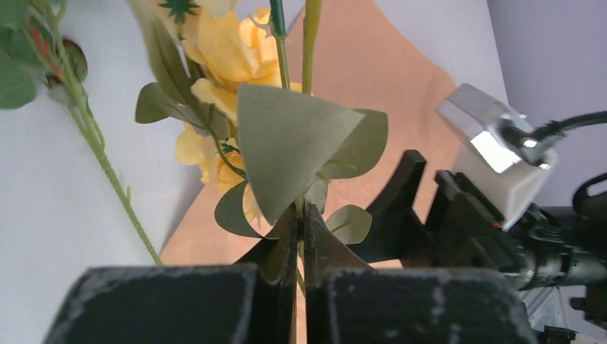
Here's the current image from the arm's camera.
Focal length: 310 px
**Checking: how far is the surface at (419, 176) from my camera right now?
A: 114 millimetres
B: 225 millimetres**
B

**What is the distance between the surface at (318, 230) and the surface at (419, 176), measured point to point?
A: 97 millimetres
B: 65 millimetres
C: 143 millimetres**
C

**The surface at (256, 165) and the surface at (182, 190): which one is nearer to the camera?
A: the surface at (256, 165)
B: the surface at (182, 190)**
A

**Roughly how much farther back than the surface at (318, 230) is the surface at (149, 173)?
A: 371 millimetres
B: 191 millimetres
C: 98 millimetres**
B

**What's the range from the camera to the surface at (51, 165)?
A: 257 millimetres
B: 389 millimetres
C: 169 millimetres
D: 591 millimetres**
A

